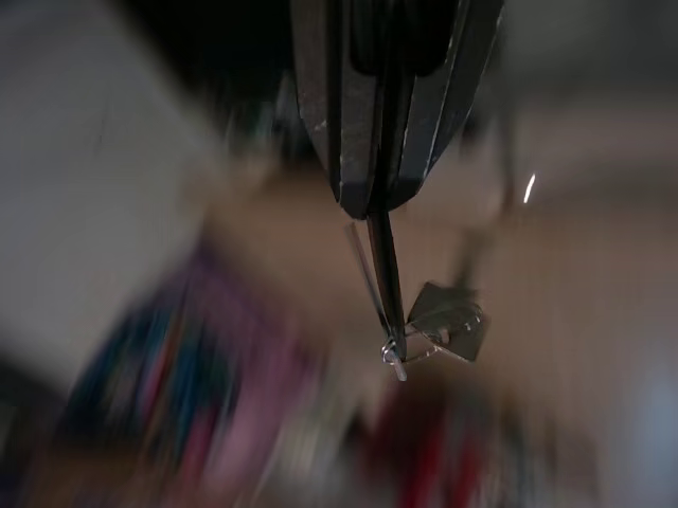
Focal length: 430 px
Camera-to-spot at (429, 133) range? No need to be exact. 8 centimeters.
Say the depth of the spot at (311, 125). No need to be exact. 8 centimeters.
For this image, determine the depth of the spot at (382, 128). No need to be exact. 8 centimeters.
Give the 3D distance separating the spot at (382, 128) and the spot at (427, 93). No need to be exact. 1 centimeter.
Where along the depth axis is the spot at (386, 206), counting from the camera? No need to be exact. 9 centimeters.
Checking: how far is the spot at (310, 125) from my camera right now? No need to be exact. 8 centimeters.
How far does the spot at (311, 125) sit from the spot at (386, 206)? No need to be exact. 3 centimeters.
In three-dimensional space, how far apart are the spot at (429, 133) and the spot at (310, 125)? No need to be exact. 2 centimeters.
